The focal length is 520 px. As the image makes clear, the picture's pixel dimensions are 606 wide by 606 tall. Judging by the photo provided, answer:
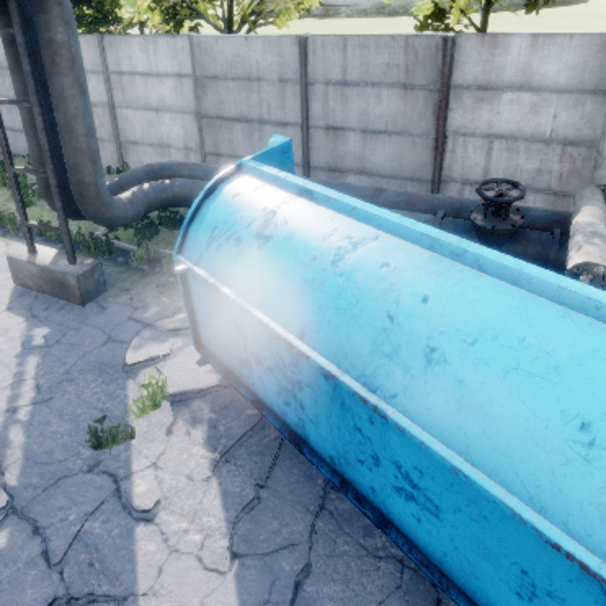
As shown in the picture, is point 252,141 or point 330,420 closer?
point 330,420

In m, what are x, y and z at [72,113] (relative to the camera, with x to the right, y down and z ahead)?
(-3.61, -2.97, 7.58)

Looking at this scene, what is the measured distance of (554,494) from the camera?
313 cm

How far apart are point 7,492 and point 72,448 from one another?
76 cm

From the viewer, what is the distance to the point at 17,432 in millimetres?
6205

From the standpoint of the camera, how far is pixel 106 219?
884cm

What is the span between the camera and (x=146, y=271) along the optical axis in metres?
9.51

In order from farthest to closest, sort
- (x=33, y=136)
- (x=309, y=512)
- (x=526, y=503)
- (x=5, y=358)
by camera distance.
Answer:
(x=33, y=136) > (x=5, y=358) > (x=309, y=512) > (x=526, y=503)

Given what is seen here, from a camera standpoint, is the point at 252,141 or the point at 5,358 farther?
the point at 252,141

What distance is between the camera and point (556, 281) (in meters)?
3.69

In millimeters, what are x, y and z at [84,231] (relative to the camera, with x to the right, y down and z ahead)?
(-4852, -1612, 11044)

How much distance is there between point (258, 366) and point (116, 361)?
9.67 feet

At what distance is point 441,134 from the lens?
1013 cm

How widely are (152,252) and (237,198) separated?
181 inches

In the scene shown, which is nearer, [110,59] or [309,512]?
[309,512]

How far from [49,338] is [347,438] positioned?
5.35m

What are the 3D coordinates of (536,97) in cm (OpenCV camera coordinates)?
(412, -370, 928)

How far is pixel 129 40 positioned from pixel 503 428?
41.3ft

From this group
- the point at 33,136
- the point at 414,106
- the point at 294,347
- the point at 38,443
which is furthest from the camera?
the point at 414,106

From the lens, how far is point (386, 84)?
10036 mm

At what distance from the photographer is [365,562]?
5062 millimetres

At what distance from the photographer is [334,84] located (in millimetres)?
10448

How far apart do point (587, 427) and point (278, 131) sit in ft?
32.4
